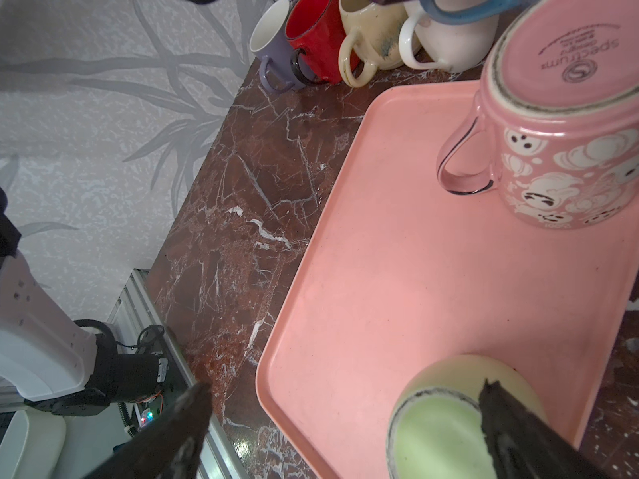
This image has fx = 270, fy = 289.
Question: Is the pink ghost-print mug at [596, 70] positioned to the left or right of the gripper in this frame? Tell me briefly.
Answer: Hmm, right.

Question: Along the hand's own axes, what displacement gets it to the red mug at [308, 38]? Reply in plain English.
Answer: 1.5 inches to the left, 5.9 inches up and 14.2 inches forward, gripper frame.

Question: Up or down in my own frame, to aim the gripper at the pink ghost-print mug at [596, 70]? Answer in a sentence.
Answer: For pointing at the pink ghost-print mug at [596, 70], the required vertical shift in the gripper's own frame is up.

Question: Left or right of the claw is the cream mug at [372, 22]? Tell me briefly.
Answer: The cream mug at [372, 22]? right.

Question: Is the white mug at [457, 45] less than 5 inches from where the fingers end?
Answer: Nope.

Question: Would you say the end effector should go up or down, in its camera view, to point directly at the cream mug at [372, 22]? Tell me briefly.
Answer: Direction: up.

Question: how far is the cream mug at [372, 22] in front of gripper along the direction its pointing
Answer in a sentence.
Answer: I'd say 11.6 inches.

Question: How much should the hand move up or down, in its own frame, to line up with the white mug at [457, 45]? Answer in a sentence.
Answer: The gripper's vertical error to the white mug at [457, 45], expressed in its own frame, is 5.1 inches up.

